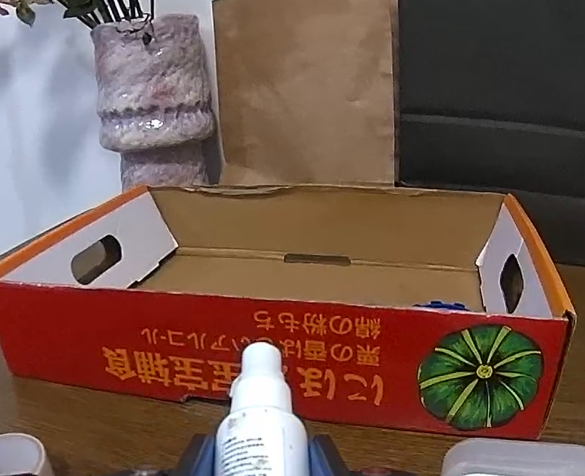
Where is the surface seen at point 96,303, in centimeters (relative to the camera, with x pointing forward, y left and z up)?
(27.0, 10.3, -3.3)

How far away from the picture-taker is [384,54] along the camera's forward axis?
1.718 ft

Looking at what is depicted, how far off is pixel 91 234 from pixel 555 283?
0.33m

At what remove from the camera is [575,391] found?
27.7cm

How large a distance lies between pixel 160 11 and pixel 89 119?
19.1cm

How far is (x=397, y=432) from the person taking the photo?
0.833ft

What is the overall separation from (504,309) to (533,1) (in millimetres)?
286

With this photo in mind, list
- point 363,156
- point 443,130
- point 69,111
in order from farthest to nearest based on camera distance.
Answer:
point 69,111, point 363,156, point 443,130

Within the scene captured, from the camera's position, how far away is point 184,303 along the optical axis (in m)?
0.26

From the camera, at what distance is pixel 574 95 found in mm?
426

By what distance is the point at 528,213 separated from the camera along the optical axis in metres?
0.47

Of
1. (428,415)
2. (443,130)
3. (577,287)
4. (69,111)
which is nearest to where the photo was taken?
(428,415)

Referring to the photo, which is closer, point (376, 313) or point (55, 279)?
point (376, 313)

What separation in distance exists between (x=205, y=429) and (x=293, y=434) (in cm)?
15.2

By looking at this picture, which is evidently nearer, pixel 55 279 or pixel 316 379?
pixel 316 379

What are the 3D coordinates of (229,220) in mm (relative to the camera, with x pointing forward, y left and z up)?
(489, 57, 16)

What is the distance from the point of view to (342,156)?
0.55 meters

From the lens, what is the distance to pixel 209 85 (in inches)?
24.78

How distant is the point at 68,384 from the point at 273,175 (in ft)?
1.15

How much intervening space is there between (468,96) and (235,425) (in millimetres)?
416

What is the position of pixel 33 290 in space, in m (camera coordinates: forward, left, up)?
(0.279, 0.146, -0.026)

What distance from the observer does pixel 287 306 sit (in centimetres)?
24.3

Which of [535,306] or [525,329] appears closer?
[525,329]
